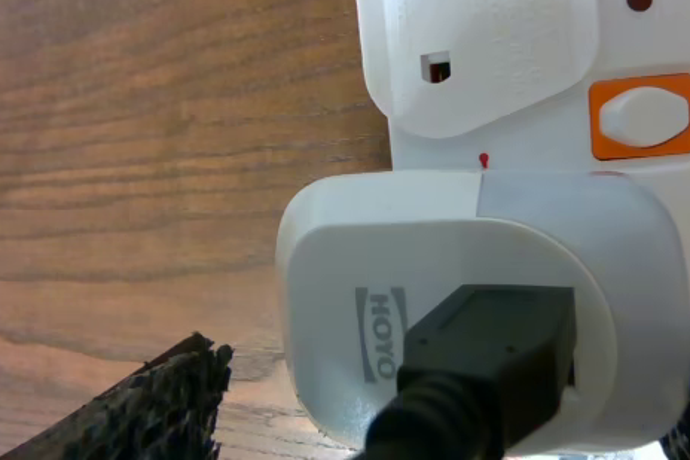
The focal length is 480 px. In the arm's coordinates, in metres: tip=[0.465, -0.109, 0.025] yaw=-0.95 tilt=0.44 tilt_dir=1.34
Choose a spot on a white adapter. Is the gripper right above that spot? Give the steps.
White adapter: at (531, 21)
Spot straight below the gripper: (409, 367)
Gap right in the image ≈ 0.021 m
Gap up in the image ≈ 0.067 m
Image right, in the arm's axes = (cos(yaw), sin(yaw)) = (cos(-0.95), sin(-0.95)) = (0.582, -0.813)
Image up, in the arm's axes = (-sin(yaw), cos(yaw)) = (0.813, 0.582)
Move = gap right × image right + gap up × image up = 0.021 × (0.582, -0.813) + 0.067 × (0.813, 0.582) = (0.067, 0.022) m
Goal = tip + move = (0.465, -0.109) + (0.067, 0.022) = (0.532, -0.087) m
Length of the move = √(0.067² + 0.022²) = 0.071 m
Lined up (within 0.02 m)? 0.071 ≥ 0.02, so no
